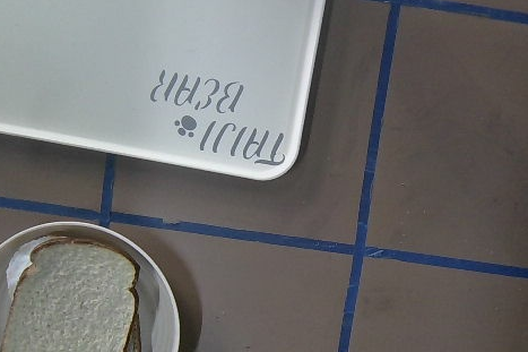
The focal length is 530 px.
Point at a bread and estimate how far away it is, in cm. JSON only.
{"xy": [72, 312], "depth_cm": 47.0}
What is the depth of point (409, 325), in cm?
51.5
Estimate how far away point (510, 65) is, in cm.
49.6
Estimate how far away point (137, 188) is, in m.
0.499
